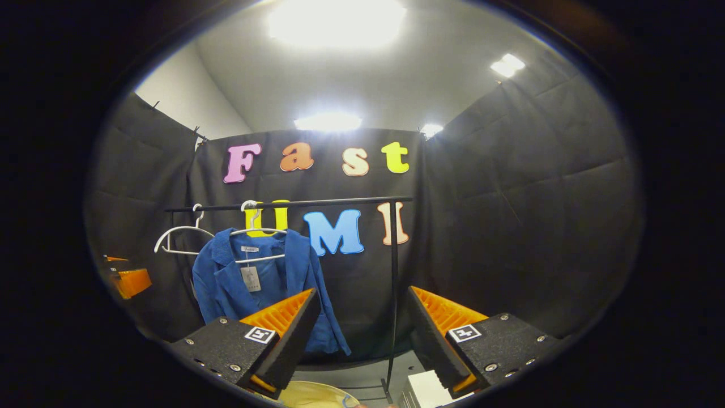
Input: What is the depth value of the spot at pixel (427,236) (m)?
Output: Close to 1.192 m.
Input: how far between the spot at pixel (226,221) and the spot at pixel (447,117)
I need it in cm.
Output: It comes to 386.4 cm.
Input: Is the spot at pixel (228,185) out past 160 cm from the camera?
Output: nope
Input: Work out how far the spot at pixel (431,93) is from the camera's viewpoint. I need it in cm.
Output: It's roughly 223.7 cm from the lens.
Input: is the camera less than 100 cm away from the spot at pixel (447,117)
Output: nope
